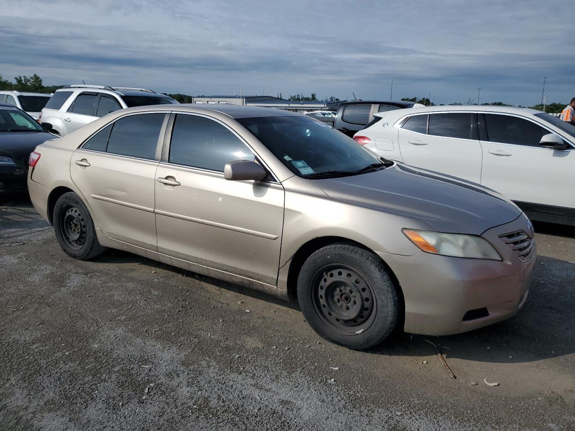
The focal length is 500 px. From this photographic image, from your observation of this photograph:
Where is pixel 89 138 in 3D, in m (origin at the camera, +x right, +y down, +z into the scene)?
(-2.00, -0.78, 5.05)

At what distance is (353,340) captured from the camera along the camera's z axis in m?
3.43

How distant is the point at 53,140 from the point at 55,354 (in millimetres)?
2955

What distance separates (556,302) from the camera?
4305 mm

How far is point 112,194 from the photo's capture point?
4664mm

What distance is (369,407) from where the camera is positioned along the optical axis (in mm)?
2865

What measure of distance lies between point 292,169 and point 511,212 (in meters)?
1.66

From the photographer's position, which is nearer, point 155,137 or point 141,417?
point 141,417

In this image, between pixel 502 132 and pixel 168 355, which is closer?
pixel 168 355

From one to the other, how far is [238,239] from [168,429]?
5.15 feet

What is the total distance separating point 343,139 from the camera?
15.7 ft

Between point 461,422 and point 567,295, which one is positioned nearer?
point 461,422

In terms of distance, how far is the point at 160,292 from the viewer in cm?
448

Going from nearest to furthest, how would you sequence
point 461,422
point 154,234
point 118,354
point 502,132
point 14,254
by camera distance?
point 461,422 → point 118,354 → point 154,234 → point 14,254 → point 502,132

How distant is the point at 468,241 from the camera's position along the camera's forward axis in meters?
3.19

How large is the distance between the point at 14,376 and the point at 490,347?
3187 mm

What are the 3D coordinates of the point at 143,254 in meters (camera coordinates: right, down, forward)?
(-1.34, 0.37, 4.67)

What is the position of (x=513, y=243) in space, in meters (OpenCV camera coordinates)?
(1.52, 0.19, 3.39)

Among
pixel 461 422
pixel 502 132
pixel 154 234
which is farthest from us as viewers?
pixel 502 132

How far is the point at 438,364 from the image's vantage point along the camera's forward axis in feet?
11.0

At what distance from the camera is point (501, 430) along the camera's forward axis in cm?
266

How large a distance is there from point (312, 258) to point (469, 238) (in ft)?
3.41

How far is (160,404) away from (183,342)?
0.75 m
